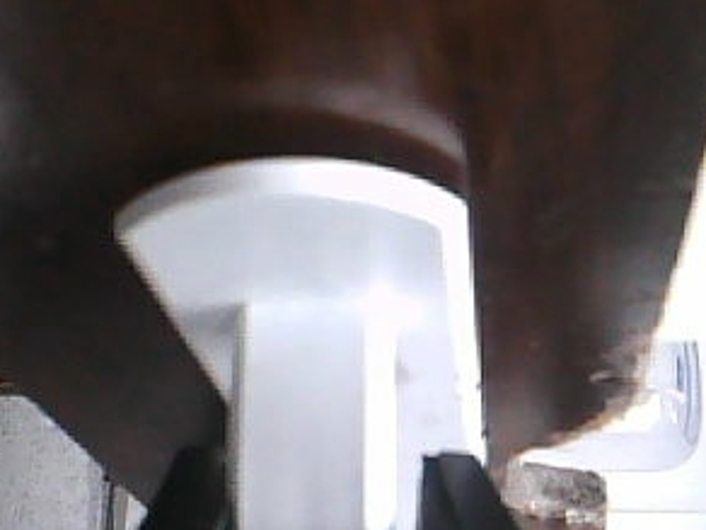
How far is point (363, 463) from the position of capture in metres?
0.100

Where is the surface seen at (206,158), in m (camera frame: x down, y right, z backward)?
(-0.009, -0.012, -0.100)

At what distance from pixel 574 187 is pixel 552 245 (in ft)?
0.035

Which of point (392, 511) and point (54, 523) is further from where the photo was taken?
point (54, 523)

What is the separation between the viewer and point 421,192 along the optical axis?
97 mm

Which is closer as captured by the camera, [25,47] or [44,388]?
[25,47]

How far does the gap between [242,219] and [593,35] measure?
0.032 metres

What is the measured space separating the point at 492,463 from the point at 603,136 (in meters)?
0.083

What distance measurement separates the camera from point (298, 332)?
0.104 metres

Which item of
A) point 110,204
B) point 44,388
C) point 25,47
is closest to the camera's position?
point 25,47

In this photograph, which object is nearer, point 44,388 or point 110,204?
point 110,204

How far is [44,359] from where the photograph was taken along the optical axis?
13.0 cm

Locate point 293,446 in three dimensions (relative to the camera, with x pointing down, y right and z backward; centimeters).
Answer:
(1.5, -0.5, -10.0)

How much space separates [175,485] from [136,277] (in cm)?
2.6

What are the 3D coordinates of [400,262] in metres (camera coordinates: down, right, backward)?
(0.000, 0.004, -0.101)

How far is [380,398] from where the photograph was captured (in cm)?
10.3

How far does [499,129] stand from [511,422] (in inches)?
2.73

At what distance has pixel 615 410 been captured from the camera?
0.150 metres

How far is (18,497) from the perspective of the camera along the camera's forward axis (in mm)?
458

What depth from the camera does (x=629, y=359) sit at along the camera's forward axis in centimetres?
13.5

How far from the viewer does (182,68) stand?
8.8 centimetres

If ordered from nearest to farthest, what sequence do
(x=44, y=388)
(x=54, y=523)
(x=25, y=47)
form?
(x=25, y=47) → (x=44, y=388) → (x=54, y=523)
